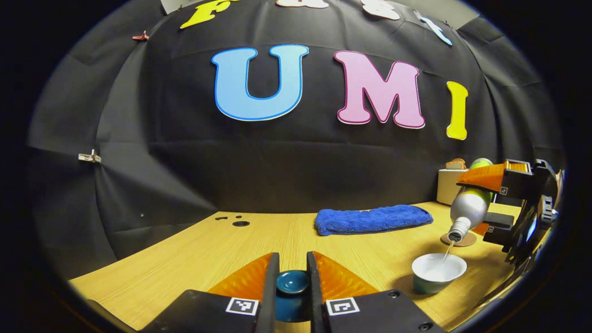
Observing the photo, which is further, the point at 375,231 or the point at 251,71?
the point at 251,71

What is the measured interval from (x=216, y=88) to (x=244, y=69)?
0.11 meters

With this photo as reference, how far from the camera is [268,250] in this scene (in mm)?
328

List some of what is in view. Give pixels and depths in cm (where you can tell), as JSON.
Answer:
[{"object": "folded blue towel", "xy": [372, 219], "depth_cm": 44.6}, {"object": "silver water bottle", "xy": [468, 208]}, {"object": "table", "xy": [203, 258], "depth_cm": 26.3}, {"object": "open white teacup", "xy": [438, 272]}, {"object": "dark blue teacup lid", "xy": [292, 287], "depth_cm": 9.1}]

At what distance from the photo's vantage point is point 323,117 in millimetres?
554

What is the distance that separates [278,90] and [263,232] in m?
0.48

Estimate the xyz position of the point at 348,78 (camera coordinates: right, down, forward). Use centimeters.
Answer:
(18.0, -34.2, 52.9)

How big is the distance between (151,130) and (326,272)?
0.72 meters

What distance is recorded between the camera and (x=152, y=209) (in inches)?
19.37

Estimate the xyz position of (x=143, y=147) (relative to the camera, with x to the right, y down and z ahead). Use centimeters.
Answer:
(-55.6, -8.6, 48.2)

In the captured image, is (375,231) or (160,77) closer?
(375,231)

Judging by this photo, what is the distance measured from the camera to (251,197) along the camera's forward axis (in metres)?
0.60

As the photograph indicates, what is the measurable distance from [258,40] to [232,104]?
0.973 feet

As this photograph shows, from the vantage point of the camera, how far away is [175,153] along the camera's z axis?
1.751 feet

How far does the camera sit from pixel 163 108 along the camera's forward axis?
19.43 inches

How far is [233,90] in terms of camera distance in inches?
19.89

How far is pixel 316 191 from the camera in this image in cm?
60.6
